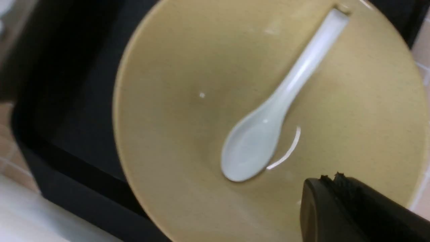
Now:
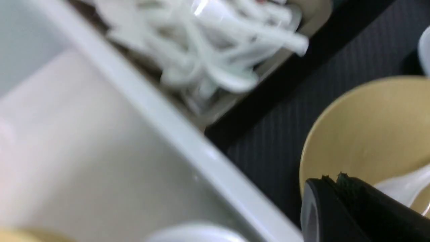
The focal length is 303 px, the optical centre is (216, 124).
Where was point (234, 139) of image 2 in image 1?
[71, 142]
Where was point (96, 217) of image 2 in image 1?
out of view
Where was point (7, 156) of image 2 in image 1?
out of view
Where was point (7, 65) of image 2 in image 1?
out of view
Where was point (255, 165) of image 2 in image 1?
[107, 163]
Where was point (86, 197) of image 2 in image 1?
out of view
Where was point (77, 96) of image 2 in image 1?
out of view
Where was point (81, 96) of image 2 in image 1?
out of view
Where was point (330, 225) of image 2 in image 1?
on the gripper
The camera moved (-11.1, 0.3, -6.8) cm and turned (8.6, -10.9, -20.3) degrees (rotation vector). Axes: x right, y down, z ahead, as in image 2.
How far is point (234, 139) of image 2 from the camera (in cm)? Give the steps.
In image 1: (71, 142)
Lens distortion: small
Without the rotation = (71, 142) rotated by (-8.6, 10.9, 20.3) degrees = (130, 146)
Shift in x = 130 − 234 = -104 px
Pixels from centre = 130 − 216 = -86 px
Depth = (focal length × move right − pixels from centre × move ahead) ÷ shift = (303 × (-11.1) − (-86) × (-6.8)) ÷ (-104) = (-3363.3 − 584.8) ÷ (-104) = -3948.1 ÷ (-104) = 38.0 cm
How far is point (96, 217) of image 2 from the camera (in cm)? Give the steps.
In image 1: out of view, so can't triangulate
Depth by eye ≈ 37.1 cm
